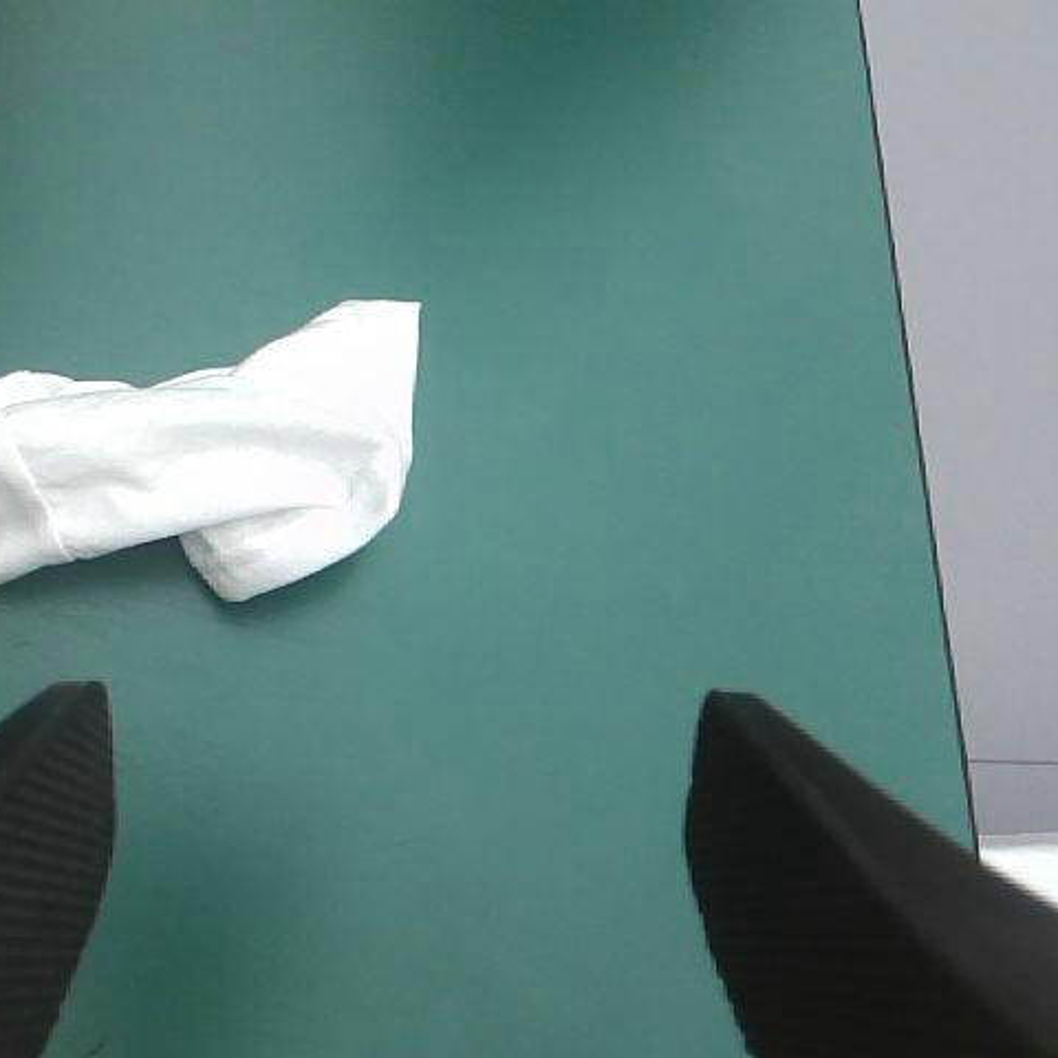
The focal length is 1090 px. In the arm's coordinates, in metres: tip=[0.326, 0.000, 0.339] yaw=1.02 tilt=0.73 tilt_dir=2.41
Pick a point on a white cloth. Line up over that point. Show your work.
White cloth: pixel (270, 461)
Going straight down, the gripper lands at: (265, 842)
Error right in the picture ≈ -0.007 m
Error up in the picture ≈ 0.125 m
Picture right, in the arm's axes = (cos(yaw), sin(yaw)) = (cos(1.02), sin(1.02)) = (0.523, 0.852)
Picture up, in the arm's axes = (-sin(yaw), cos(yaw)) = (-0.852, 0.523)
Move = error right * picture right + error up * picture up = -0.007 * (0.523, 0.852) + 0.125 * (-0.852, 0.523) = (-0.110, 0.059) m
Target = tip + move = (0.326, 0.000) + (-0.110, 0.059) = (0.216, 0.059) m
Distance to move = sqrt((-0.110)^2 + 0.059^2) = 0.125 m
Lined up to begin with (within 0.02 m)? 0.125 >= 0.02, so no
